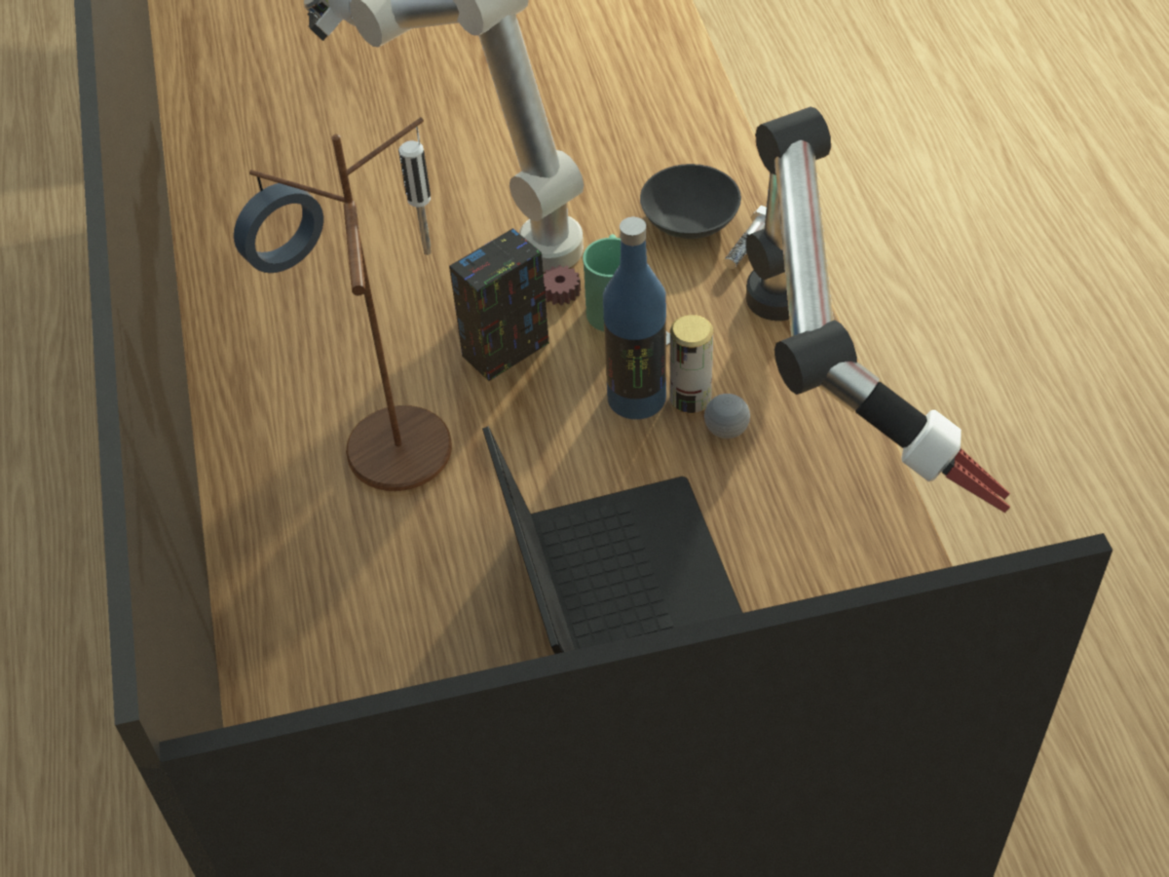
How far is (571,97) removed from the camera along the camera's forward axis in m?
2.49

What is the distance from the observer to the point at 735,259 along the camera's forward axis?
7.285 feet

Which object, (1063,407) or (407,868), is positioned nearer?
(407,868)

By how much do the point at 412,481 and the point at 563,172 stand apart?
0.47 metres

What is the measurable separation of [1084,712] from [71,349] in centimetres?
201.2

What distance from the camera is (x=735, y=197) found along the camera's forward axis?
2285mm

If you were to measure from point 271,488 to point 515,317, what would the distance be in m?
0.38

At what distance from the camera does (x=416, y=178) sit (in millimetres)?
1767

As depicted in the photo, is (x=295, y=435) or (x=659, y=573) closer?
(x=659, y=573)

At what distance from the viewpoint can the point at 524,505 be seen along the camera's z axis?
1918 millimetres

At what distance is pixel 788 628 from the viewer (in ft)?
4.81

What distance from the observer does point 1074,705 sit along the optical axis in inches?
103.87

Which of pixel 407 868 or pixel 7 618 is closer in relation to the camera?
pixel 407 868

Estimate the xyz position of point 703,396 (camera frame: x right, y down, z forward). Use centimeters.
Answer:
(15.0, -5.3, 205.7)

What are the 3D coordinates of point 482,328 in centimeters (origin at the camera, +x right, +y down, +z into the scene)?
(-12.8, -13.8, 205.1)

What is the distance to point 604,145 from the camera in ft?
7.92

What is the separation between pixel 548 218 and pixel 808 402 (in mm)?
431
